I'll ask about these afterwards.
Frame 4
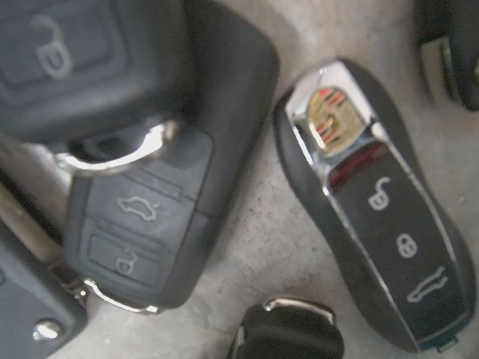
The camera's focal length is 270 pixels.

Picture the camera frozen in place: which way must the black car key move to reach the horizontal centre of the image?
left
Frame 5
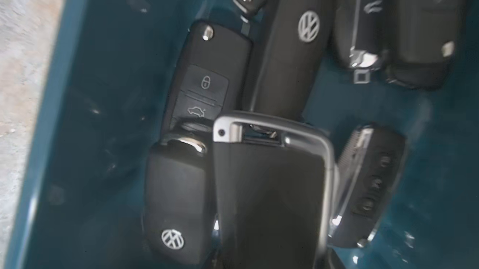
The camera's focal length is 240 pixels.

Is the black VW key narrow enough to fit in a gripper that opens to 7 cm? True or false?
true
